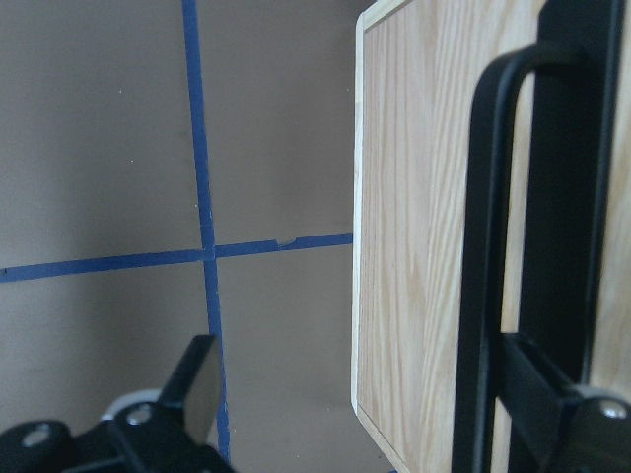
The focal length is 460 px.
1. How much space is there between your fingertips and the handle @ <482, 246>? Reply in plain English.
The handle @ <482, 246> is 0.055 metres away.
